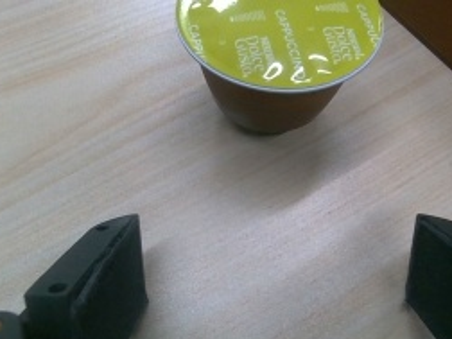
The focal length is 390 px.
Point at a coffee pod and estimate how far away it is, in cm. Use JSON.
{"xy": [278, 49], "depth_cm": 9.6}
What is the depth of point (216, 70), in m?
0.094
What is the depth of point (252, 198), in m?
0.120
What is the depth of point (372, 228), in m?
0.118
